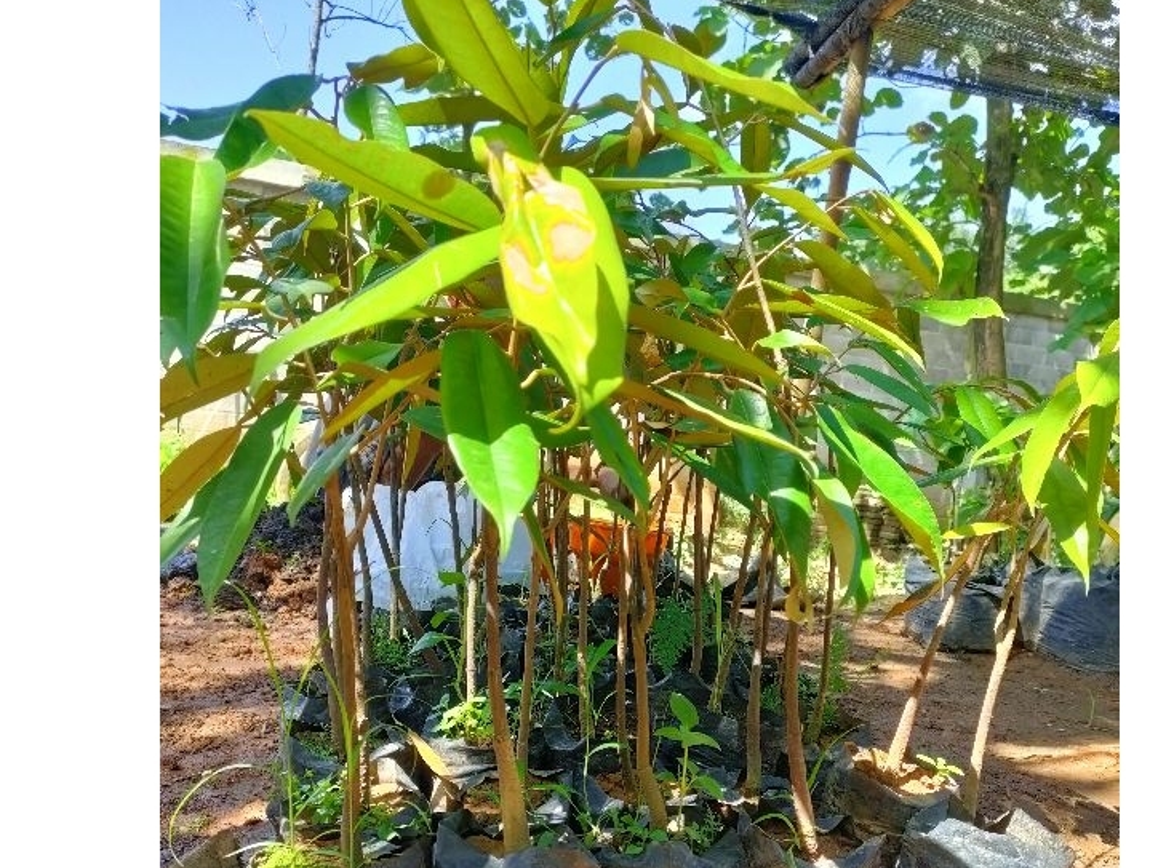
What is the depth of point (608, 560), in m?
2.080
